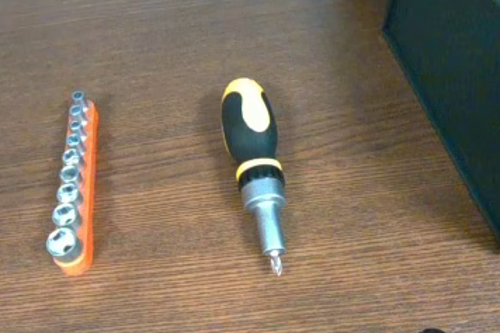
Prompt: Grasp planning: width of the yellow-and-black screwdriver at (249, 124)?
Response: From the image, the width of the yellow-and-black screwdriver at (249, 124) is estimated at 2.2 centimeters.

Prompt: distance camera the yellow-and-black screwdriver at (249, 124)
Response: Seen from the camera, the yellow-and-black screwdriver at (249, 124) lies at a depth of 24.7 centimeters.

